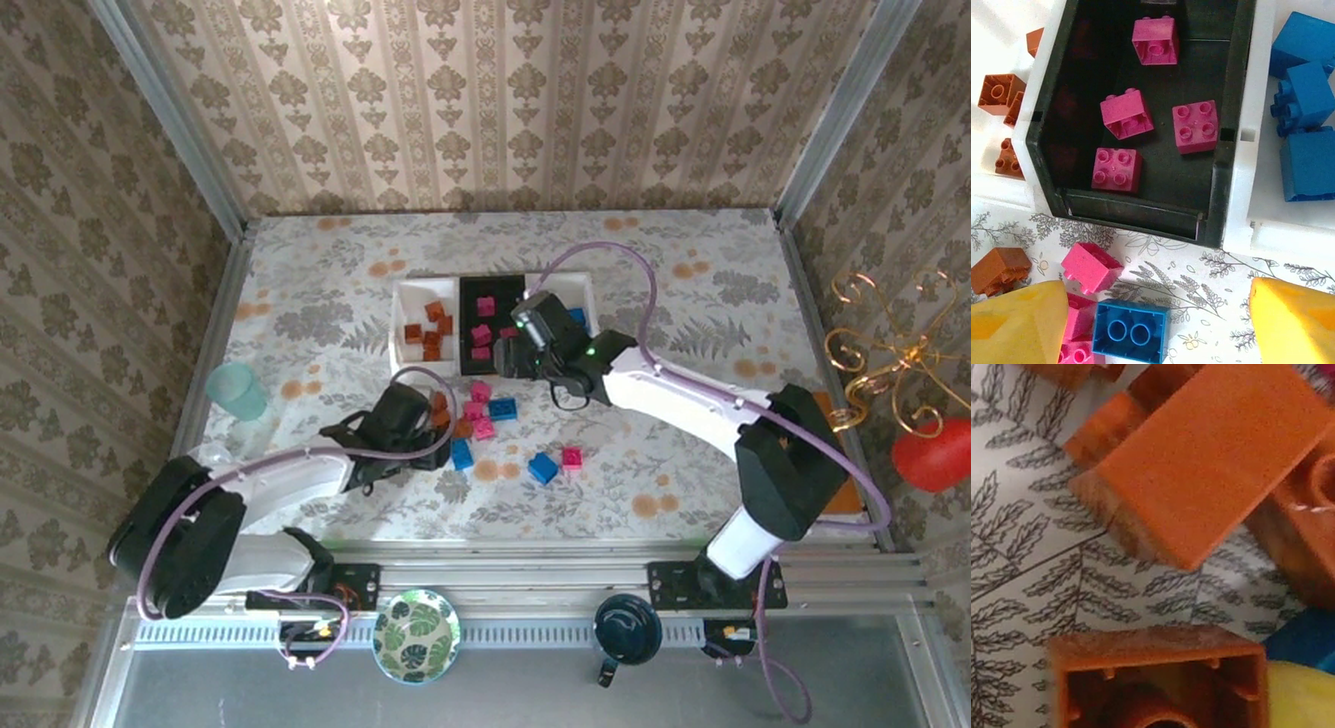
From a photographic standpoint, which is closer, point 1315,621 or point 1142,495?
point 1142,495

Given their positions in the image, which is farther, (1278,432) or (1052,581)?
(1052,581)

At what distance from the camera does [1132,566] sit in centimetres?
10.6

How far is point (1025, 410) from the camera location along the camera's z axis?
3.91 inches

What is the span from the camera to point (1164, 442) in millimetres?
74

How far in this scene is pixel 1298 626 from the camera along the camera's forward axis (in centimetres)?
11.2

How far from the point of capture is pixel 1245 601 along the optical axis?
113 mm

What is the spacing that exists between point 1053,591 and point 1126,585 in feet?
0.045

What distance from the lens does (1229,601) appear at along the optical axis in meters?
0.112

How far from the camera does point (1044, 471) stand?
0.331 ft

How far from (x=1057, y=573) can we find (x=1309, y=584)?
46 mm

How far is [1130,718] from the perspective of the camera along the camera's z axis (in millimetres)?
85

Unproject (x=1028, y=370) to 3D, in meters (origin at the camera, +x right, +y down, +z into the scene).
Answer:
(-0.023, -0.032, 0.099)

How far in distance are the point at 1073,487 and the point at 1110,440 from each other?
0.022 metres

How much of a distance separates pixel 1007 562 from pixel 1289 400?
55 mm

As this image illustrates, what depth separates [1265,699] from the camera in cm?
8.8

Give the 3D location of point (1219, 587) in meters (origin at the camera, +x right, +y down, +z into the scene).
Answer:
(0.013, 0.008, 0.111)

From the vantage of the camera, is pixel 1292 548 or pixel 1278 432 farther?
pixel 1292 548

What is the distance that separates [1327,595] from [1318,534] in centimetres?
1.4

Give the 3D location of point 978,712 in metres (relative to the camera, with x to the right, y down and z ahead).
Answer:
(-0.031, 0.030, 0.099)
